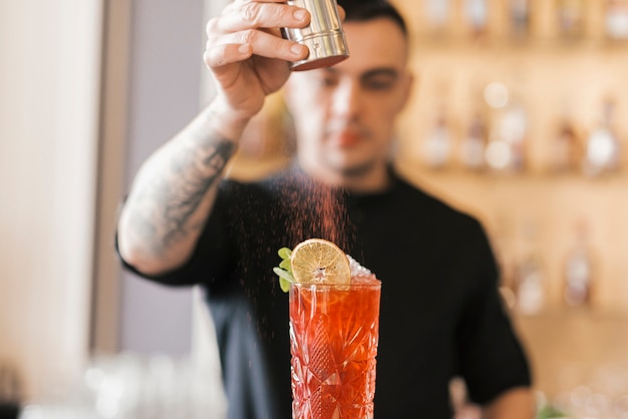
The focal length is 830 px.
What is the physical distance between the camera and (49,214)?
3367 millimetres

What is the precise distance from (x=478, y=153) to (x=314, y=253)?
9.14 feet

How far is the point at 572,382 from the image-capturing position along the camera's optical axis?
3494 mm

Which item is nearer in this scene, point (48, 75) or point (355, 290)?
point (355, 290)

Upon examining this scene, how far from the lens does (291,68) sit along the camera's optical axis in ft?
3.03

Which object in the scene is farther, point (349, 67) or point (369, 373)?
point (349, 67)

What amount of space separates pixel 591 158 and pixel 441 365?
87.3 inches

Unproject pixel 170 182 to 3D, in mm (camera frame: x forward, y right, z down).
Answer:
(1397, -243, -45)

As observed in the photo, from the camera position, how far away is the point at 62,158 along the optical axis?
336 centimetres

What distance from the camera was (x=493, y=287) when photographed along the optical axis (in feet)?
6.08

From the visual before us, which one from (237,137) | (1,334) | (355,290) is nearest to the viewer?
(355,290)

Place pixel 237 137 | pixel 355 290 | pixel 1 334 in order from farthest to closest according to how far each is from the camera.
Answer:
pixel 1 334
pixel 237 137
pixel 355 290

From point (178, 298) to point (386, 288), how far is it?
229 centimetres

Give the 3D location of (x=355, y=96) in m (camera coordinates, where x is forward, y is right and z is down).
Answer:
(1.33, 0.07, -0.18)

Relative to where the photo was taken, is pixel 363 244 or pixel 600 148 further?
pixel 600 148

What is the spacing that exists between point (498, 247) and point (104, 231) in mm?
1650

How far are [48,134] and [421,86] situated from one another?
1572 millimetres

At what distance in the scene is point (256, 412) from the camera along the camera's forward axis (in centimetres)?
119

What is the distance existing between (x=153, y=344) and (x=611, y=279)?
6.41 ft

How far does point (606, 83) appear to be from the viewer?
3.56 m

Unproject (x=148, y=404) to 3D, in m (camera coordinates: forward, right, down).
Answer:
(2.91, -0.58, 0.69)

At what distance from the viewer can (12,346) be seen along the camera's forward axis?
11.0 feet

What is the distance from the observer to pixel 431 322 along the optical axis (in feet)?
4.92
